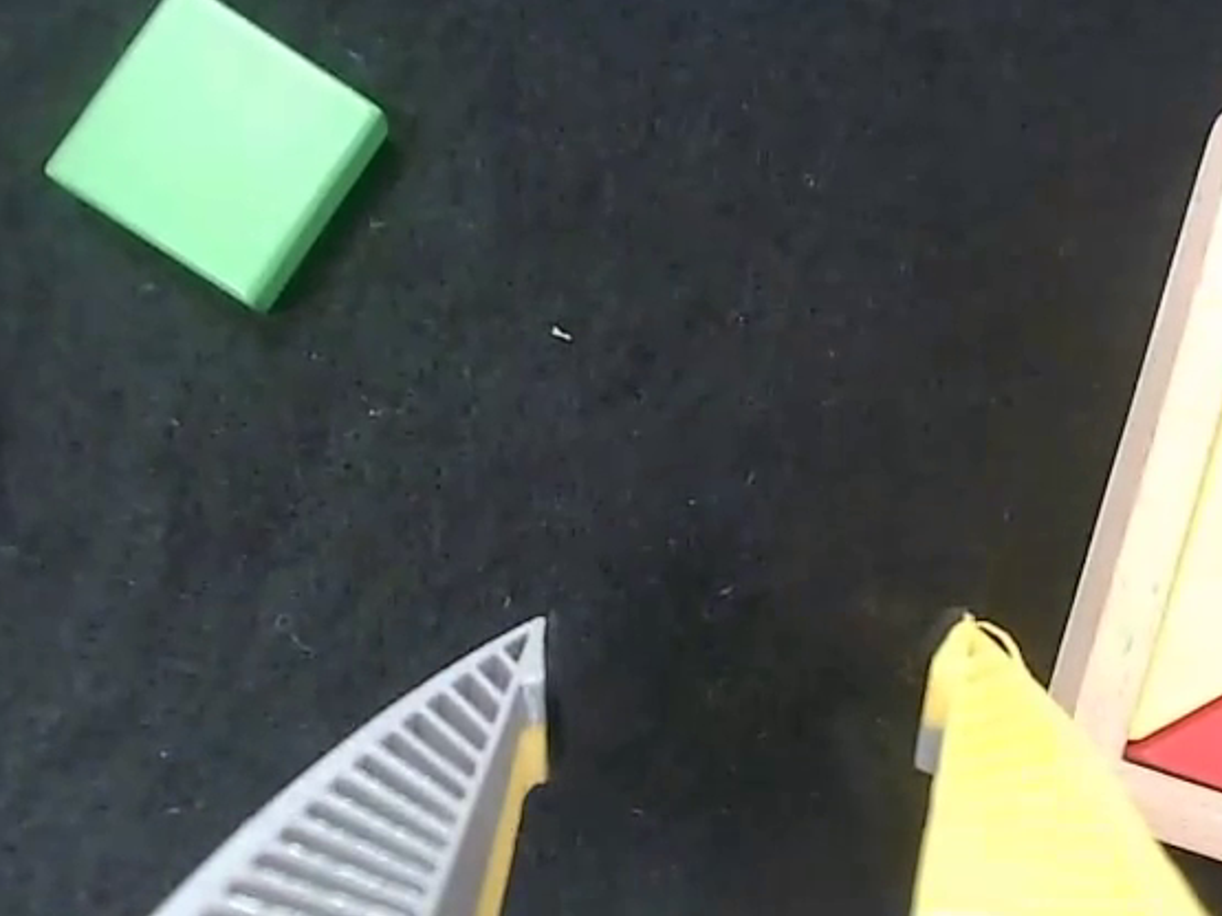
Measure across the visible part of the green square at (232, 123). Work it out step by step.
Physical size ≈ 3.6 cm
Edges: (153, 245), (285, 44)
Size in the image = √((285 - 153)² + (245 - 44)²) = 240 px
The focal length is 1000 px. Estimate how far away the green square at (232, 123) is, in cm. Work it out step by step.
Distance = focal length × physical size / size in the image = 1000 × 3.6 / 240 = 15.0 cm
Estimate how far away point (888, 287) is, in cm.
16.5
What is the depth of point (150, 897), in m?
0.150
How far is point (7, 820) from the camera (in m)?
0.149
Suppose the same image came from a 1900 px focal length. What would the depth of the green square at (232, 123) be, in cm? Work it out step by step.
Distance = focal length × physical size / size in the image = 1900 × 3.6 / 240 = 28.5 cm
